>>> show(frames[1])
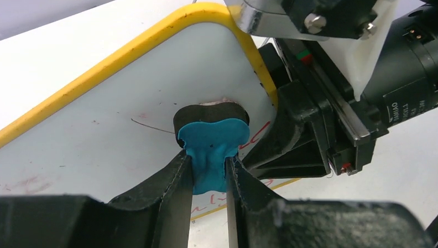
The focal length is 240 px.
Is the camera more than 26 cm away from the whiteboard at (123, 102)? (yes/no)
no
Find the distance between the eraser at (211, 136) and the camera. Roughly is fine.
12 cm
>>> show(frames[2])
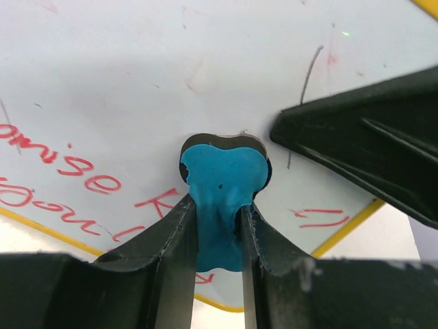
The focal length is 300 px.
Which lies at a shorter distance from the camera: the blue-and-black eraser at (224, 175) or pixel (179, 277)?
pixel (179, 277)
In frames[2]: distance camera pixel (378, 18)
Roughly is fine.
10 cm
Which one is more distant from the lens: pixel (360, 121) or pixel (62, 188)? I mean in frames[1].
pixel (62, 188)
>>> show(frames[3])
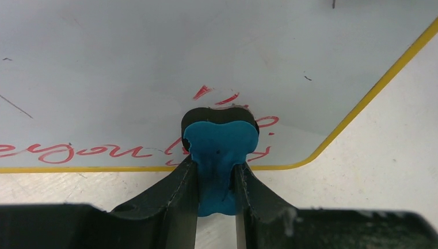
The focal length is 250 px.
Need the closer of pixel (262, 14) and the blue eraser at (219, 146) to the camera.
pixel (262, 14)
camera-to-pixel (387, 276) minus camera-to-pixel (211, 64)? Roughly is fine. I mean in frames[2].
-8 cm
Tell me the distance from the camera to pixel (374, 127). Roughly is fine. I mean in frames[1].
10 cm
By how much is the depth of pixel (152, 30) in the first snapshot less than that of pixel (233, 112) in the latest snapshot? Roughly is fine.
3 cm
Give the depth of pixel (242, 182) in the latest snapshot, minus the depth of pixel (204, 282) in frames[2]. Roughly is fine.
-9 cm
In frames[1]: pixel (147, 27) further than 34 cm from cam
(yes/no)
yes
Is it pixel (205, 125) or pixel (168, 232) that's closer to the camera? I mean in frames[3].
pixel (168, 232)
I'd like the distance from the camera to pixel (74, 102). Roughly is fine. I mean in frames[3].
12 cm
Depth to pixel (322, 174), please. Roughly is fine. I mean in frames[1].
18 cm
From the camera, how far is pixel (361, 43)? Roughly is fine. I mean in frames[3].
10 cm
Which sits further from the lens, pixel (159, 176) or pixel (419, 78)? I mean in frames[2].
pixel (159, 176)
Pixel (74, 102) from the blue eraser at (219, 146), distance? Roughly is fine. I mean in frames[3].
7 cm
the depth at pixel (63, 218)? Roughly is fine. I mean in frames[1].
4 cm
